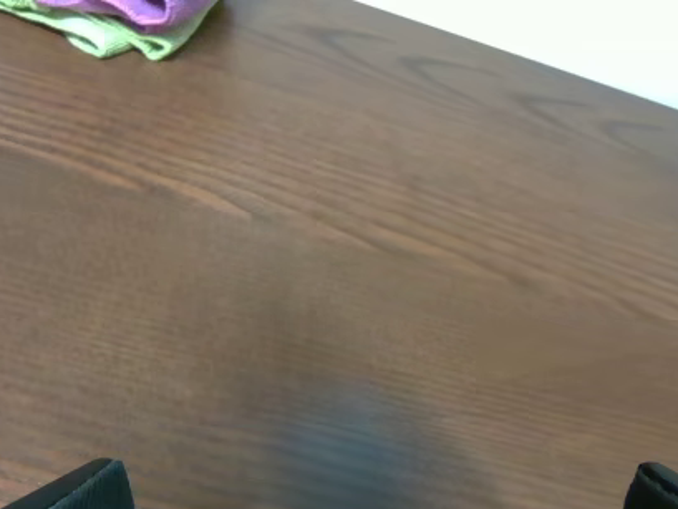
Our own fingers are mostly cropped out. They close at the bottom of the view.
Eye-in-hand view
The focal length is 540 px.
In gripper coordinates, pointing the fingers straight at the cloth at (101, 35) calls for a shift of 18.1 cm to the left and 7.4 cm up.
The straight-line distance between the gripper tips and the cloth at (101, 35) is 37.8 cm.
